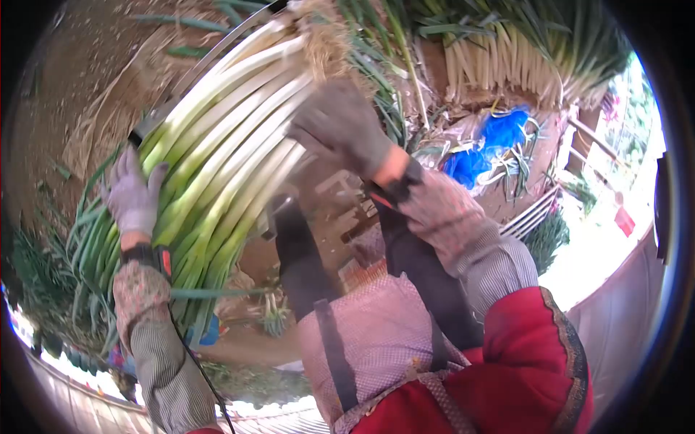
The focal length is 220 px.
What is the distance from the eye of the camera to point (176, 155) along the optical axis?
0.940 ft

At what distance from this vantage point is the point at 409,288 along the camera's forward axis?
38.0 cm

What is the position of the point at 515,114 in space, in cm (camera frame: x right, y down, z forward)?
(96.1, -49.3, 79.0)

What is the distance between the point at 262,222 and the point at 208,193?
116 millimetres

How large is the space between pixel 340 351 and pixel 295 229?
32.9 centimetres

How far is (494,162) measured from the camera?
43.34 inches

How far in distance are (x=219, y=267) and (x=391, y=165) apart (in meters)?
0.37

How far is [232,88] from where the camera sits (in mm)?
281

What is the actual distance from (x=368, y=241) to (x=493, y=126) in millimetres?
906

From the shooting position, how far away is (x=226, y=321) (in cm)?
139.9

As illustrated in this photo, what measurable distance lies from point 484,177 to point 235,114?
147.2cm

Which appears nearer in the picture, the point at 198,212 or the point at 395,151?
the point at 395,151

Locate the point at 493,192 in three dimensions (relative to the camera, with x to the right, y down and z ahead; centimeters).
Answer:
(124.8, -12.1, 139.5)

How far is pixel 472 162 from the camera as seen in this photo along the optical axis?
0.99 metres

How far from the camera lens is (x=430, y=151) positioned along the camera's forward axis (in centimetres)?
92.4

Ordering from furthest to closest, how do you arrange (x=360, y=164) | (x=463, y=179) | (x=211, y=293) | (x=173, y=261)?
(x=463, y=179)
(x=211, y=293)
(x=173, y=261)
(x=360, y=164)

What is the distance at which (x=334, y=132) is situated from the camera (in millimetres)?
226

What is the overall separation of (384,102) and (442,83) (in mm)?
309

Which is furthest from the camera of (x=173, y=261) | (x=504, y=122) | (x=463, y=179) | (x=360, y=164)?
(x=463, y=179)

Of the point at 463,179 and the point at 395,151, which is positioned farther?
the point at 463,179

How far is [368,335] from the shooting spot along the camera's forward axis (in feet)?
1.25

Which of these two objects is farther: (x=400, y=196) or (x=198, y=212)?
(x=198, y=212)

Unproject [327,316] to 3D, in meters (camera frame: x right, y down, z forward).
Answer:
(-0.011, 0.222, 0.419)
